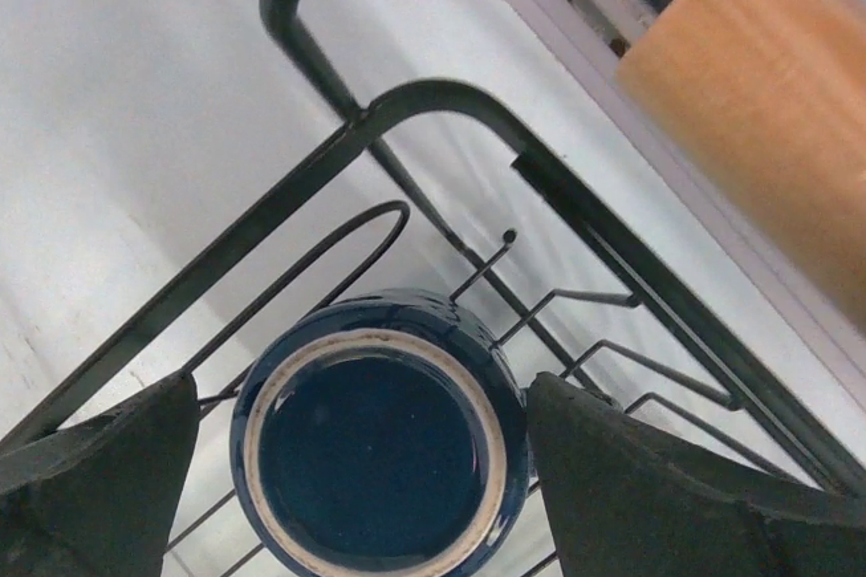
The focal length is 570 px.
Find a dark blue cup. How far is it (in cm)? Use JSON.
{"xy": [373, 458], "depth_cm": 13.7}
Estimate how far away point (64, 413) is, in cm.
12.8
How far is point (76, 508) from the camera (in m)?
0.09
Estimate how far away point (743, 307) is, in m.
0.23
